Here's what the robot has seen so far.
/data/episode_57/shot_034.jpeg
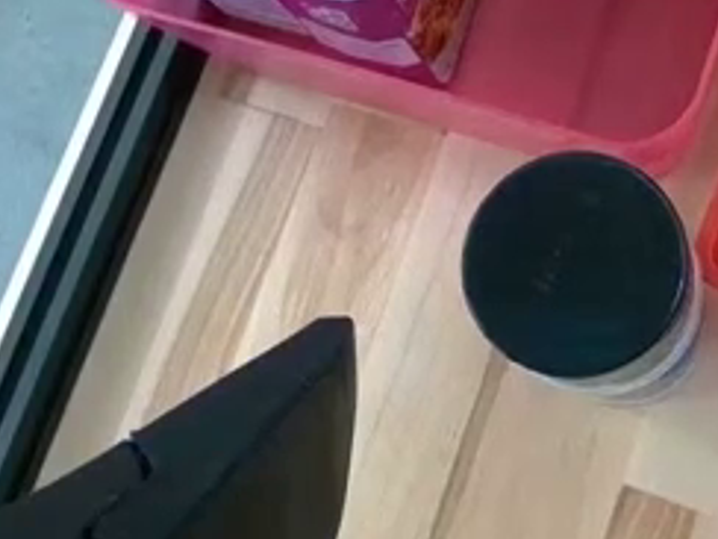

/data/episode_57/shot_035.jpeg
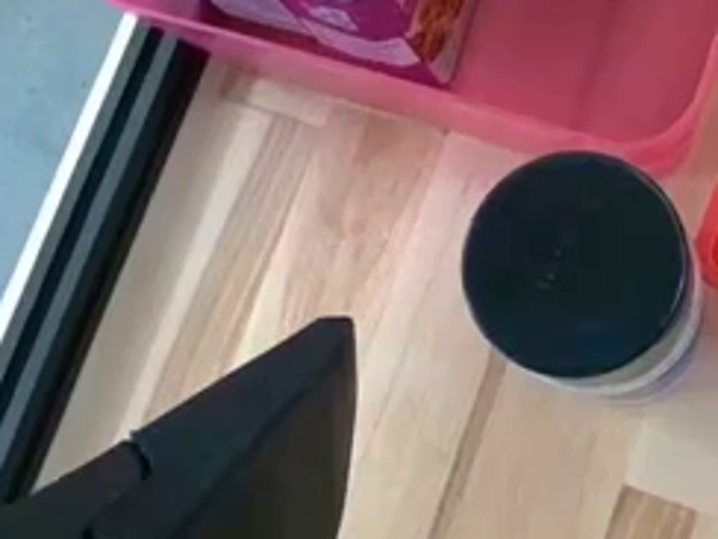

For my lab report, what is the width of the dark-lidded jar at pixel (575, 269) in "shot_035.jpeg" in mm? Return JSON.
{"result_mm": 44}
